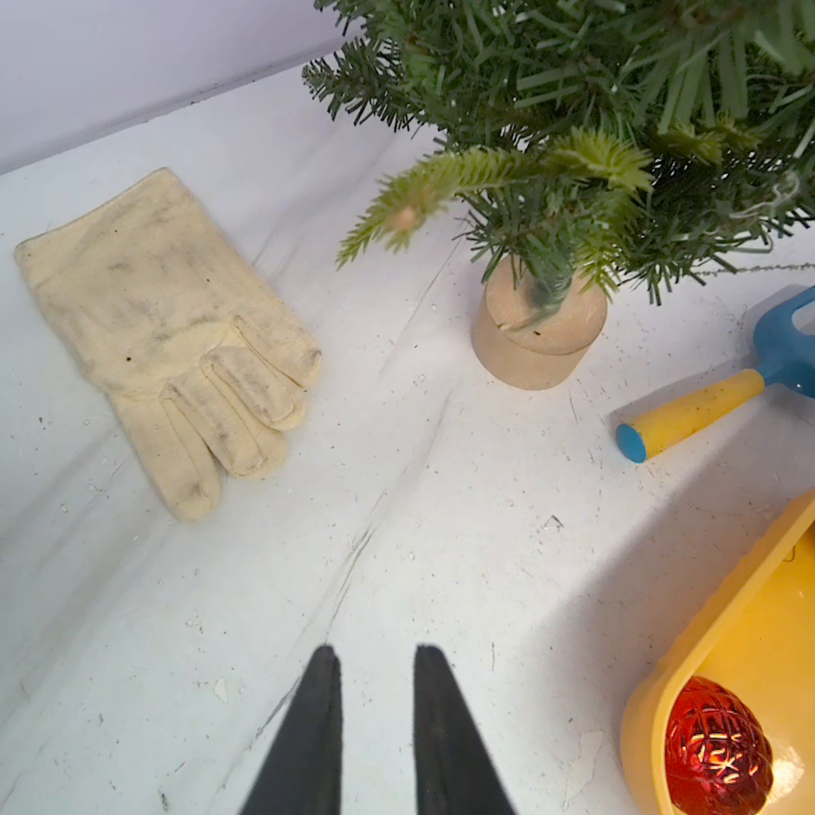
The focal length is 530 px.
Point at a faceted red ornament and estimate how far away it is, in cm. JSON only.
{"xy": [718, 753], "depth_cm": 24.3}
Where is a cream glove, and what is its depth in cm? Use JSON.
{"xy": [196, 353], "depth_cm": 36.3}
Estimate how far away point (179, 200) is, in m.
0.419
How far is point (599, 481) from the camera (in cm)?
33.7
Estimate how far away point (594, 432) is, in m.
0.350
